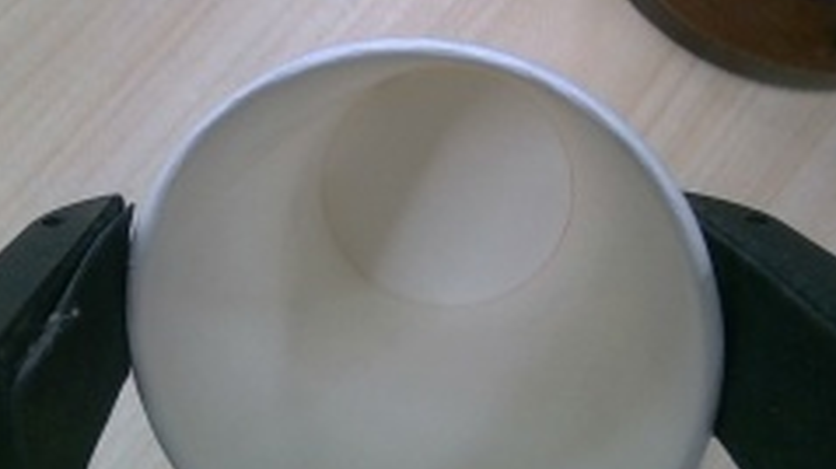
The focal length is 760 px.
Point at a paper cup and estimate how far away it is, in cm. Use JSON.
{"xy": [428, 334], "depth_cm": 11.9}
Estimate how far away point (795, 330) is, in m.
0.070
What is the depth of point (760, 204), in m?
0.173
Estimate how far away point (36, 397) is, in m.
0.069
